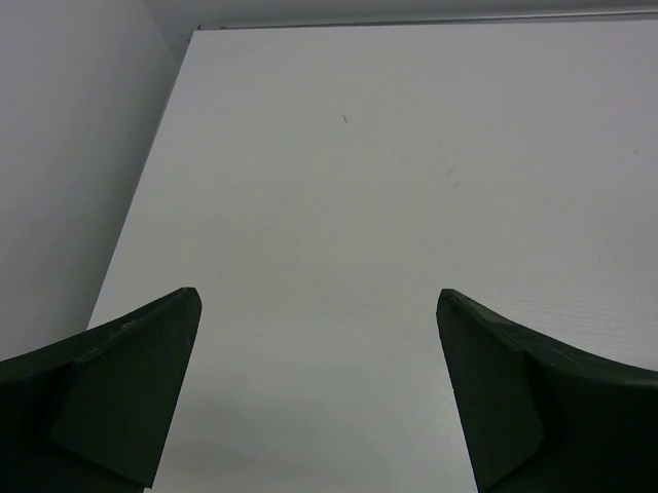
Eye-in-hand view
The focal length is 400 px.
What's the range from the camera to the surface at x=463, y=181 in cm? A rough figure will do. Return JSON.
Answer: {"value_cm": 41}
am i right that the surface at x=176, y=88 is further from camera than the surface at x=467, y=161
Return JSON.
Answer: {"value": true}
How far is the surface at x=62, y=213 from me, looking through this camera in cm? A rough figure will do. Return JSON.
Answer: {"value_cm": 47}
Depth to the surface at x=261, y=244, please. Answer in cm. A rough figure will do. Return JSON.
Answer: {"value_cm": 41}
